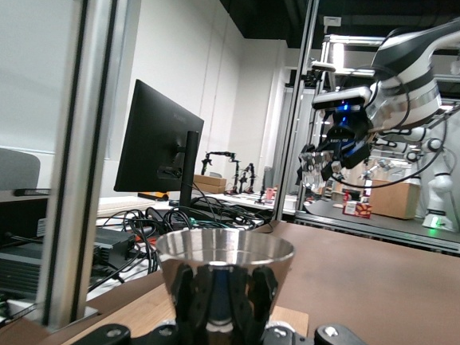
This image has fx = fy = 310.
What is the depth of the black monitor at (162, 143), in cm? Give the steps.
Real size ≈ 30.6 cm
Endpoints: (153, 190), (171, 100)
Size in the image = √((171 − 153)² + (190 − 100)²) = 92 px
Distance from the camera = focal length × real size / size in the image = 310 × 30.6 / 92 = 103.1 cm
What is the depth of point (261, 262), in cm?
9.8
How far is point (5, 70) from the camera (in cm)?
197.7
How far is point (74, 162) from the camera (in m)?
0.336
